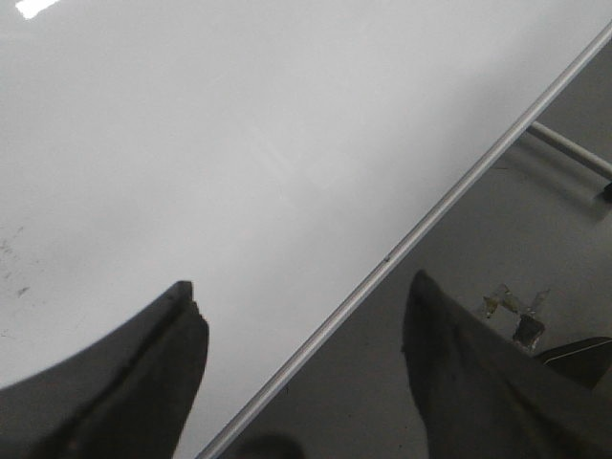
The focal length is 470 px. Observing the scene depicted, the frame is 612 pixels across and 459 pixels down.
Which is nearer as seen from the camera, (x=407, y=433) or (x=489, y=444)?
(x=489, y=444)

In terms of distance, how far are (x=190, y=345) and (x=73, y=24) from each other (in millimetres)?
246

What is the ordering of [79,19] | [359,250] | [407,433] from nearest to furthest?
[79,19] → [359,250] → [407,433]

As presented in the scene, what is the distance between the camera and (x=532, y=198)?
119.1 centimetres

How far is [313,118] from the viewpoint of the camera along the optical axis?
0.373 m

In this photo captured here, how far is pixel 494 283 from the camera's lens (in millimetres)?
1116

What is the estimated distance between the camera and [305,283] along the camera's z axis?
16.45 inches

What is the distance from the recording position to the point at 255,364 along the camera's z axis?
41.7 cm

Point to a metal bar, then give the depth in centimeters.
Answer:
(569,152), 115.7 centimeters

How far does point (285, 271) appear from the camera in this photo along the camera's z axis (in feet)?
1.322

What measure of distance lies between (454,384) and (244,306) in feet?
1.037

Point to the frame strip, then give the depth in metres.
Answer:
(455, 193), 0.477 metres

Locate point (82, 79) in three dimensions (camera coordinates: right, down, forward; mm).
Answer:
(-136, -78, 286)

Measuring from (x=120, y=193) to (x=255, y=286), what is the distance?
13.5cm

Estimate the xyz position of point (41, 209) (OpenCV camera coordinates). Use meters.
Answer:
(-0.166, 0.001, 0.295)

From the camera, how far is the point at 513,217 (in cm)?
117.9

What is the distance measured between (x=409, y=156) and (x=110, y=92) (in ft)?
0.854

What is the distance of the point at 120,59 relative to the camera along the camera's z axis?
29.4 centimetres

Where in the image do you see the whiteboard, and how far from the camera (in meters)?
(240,125), 0.345 meters

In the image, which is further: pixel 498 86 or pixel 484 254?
pixel 484 254
